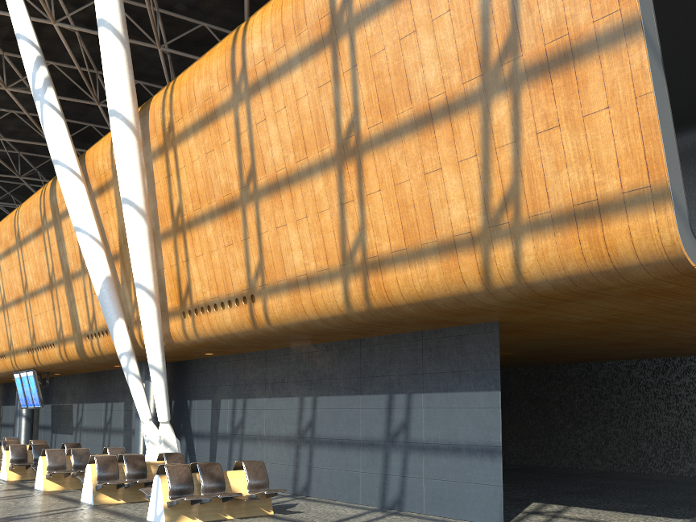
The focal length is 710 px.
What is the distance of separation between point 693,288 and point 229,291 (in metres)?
8.04

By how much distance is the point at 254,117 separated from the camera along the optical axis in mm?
11922

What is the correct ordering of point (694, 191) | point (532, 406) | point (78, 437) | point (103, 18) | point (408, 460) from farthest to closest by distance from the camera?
point (78, 437), point (532, 406), point (694, 191), point (103, 18), point (408, 460)

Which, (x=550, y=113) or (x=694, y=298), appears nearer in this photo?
(x=550, y=113)

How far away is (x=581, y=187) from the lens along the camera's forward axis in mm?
7572

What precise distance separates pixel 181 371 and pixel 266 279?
7.55m

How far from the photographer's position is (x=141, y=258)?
14.7m

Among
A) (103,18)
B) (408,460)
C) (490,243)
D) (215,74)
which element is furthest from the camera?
(103,18)

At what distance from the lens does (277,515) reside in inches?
441

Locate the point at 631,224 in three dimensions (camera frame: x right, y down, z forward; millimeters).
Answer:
(2846, -362, 7178)

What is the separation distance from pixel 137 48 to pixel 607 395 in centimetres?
2482

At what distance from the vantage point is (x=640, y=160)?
7.06m

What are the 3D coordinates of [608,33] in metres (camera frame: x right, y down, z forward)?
(2.55, -2.21, 7.21)

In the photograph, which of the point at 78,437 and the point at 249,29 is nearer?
the point at 249,29

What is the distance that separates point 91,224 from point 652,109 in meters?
13.3

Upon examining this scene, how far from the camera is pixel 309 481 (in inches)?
541

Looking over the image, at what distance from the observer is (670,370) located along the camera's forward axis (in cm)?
1913

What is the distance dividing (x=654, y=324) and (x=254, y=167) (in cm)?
691

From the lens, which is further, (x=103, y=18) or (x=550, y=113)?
(x=103, y=18)

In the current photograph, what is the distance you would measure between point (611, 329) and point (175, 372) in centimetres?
1177

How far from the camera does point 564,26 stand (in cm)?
756

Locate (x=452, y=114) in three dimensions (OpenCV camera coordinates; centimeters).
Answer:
(126, -175, 879)

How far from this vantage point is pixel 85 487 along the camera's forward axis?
1281cm
